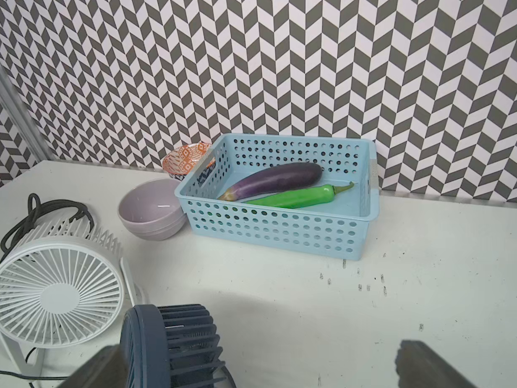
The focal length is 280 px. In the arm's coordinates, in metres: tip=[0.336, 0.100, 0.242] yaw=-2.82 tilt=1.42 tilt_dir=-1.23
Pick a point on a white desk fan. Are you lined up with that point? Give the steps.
White desk fan: pixel (55, 292)
Going straight down, the gripper lands: below the picture
Offset right in the picture ≈ -0.224 m
Offset up in the picture ≈ 0.139 m
Picture right, in the arm's axes = (cos(yaw), sin(yaw)) = (cos(-2.82), sin(-2.82)) = (-0.949, -0.316)
Picture up, in the arm's axes = (-sin(yaw), cos(yaw)) = (0.316, -0.949)
Move = offset right × picture right + offset up × picture up = -0.224 × (-0.949, -0.316) + 0.139 × (0.316, -0.949) = (0.257, -0.061) m
Target = tip + move = (0.336, 0.100) + (0.257, -0.061) = (0.593, 0.039) m
Distance to move = √(0.257² + (-0.061)²) = 0.264 m
Lined up (within 0.02 m)? 0.264 ≥ 0.02, so no
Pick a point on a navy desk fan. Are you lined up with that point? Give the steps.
Navy desk fan: pixel (169, 365)
Going straight down, the gripper lands: below the picture
Offset right in the picture ≈ -0.064 m
Offset up in the picture ≈ 0.045 m
Picture right, in the arm's axes = (cos(yaw), sin(yaw)) = (cos(-2.82), sin(-2.82)) = (-0.949, -0.316)
Picture up, in the arm's axes = (-sin(yaw), cos(yaw)) = (0.316, -0.949)
Move = offset right × picture right + offset up × picture up = -0.064 × (-0.949, -0.316) + 0.045 × (0.316, -0.949) = (0.075, -0.022) m
Target = tip + move = (0.336, 0.100) + (0.075, -0.022) = (0.411, 0.078) m
Distance to move = √(0.075² + (-0.022)²) = 0.078 m
Lined up (within 0.02 m)? 0.078 ≥ 0.02, so no
